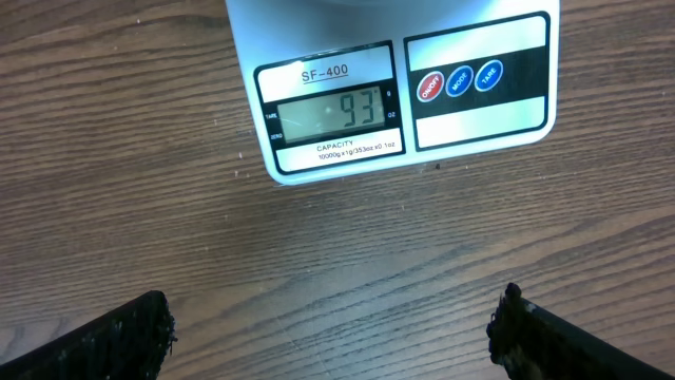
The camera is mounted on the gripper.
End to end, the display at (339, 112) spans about 5 centimetres.
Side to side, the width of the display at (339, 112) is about 2 centimetres.
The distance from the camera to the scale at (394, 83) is 17 centimetres.
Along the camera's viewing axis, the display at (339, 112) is 17 centimetres out.
